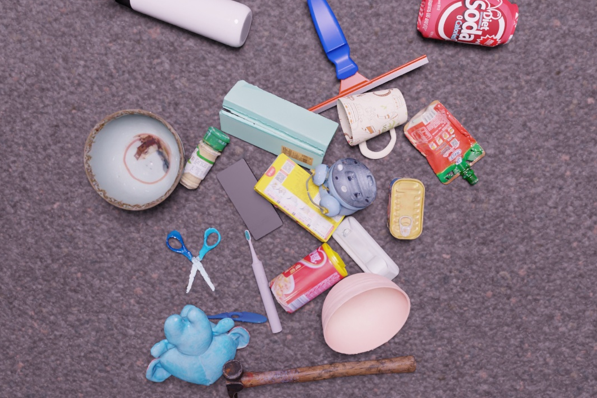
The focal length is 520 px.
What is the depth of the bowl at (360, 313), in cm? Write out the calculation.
Edges: (322, 313), (409, 313)
Actual size ≈ 14.6 cm
Size in pixels = 409 − 322 = 87 px
Depth = focal length × actual size / size in pixels = 520 × 14.6 / 87 = 87.3 cm
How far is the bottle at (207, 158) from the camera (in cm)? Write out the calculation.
Edges: (221, 130), (184, 187)
Actual size ≈ 11.4 cm
Size in pixels = √((221 − 184)² + (187 − 130)²) = 68 px
Depth = focal length × actual size / size in pixels = 520 × 11.4 / 68 = 87.2 cm
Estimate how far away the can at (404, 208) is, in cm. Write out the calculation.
Edges: (407, 177), (403, 239)
Actual size ≈ 10.4 cm
Size in pixels = √((407 − 403)² + (239 − 177)²) = 62 px
Depth = focal length × actual size / size in pixels = 520 × 10.4 / 62 = 87.2 cm
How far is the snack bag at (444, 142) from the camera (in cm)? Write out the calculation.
Edges: (418, 112), (476, 183)
Actual size ≈ 15.3 cm
Size in pixels = √((476 − 418)² + (183 − 112)²) = 92 px
Depth = focal length × actual size / size in pixels = 520 × 15.3 / 92 = 86.5 cm
